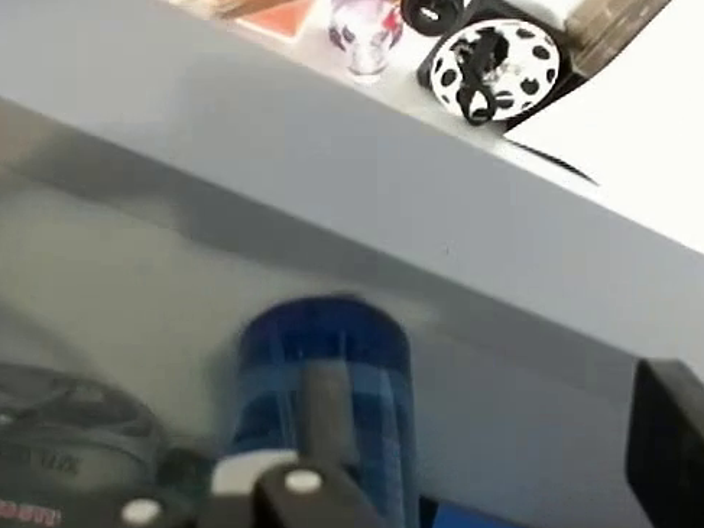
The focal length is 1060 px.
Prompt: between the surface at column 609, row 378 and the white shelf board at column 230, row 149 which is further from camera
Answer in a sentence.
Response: Between the surface at column 609, row 378 and the white shelf board at column 230, row 149, the one lying at greater depth is the surface at column 609, row 378.

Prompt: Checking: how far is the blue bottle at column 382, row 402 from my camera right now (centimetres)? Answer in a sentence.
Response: The blue bottle at column 382, row 402 lies at roughly 27 cm from the camera.

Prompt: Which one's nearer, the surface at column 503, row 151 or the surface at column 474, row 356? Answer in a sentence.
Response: The surface at column 503, row 151 and the surface at column 474, row 356 differ in depth, and the closer of them is the surface at column 474, row 356.

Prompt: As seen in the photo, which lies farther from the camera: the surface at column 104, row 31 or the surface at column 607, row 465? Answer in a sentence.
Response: Of the surface at column 104, row 31 and the surface at column 607, row 465, the more remote from the camera is the surface at column 607, row 465.

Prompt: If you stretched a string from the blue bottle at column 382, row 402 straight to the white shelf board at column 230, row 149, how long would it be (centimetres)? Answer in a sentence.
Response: The direct distance between the blue bottle at column 382, row 402 and the white shelf board at column 230, row 149 works out to 7 cm.

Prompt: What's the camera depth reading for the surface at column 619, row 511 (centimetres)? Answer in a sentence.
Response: The estimated depth of the surface at column 619, row 511 from the camera is 36 cm.

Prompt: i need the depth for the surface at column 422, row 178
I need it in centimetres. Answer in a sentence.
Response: From the viewpoint of this photo, the surface at column 422, row 178 is 29 cm away.

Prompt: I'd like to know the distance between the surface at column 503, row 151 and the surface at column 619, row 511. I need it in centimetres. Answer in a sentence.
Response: The Euclidean distance from the surface at column 503, row 151 to the surface at column 619, row 511 measures 60 cm.

